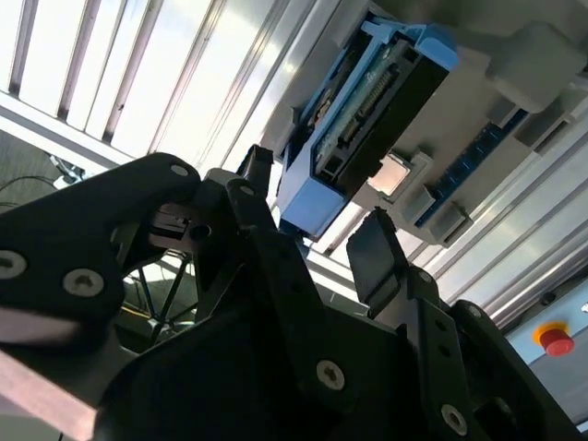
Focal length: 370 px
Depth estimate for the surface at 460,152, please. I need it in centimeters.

That's 31.9 centimeters.

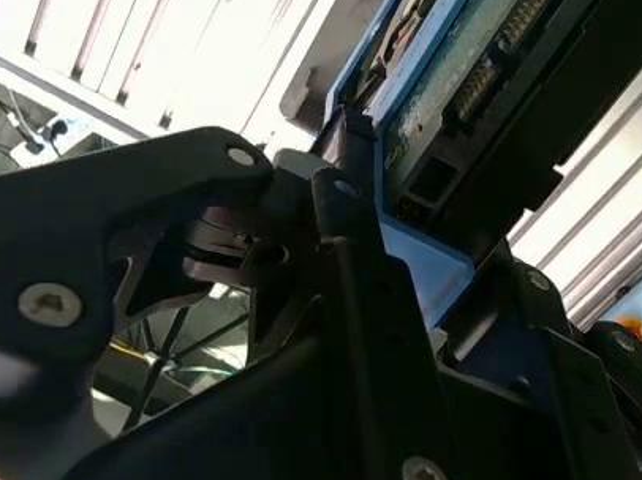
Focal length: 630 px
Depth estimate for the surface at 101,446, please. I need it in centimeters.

That's 6.9 centimeters.

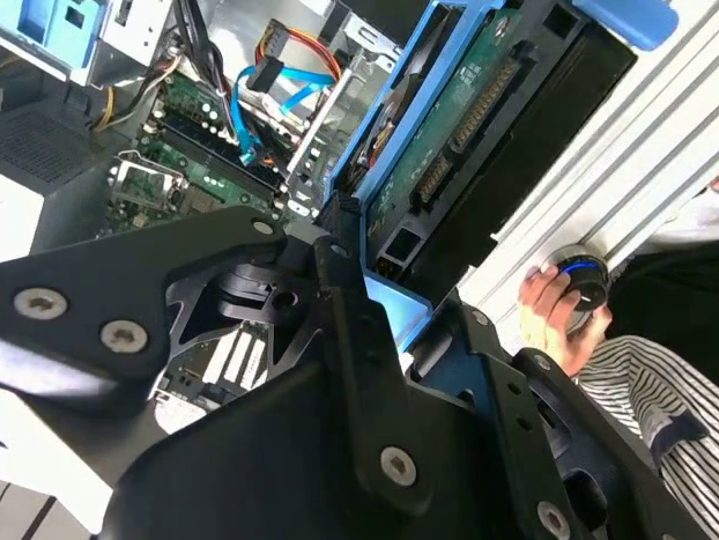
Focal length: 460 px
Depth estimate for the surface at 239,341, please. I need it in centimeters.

That's 58.0 centimeters.

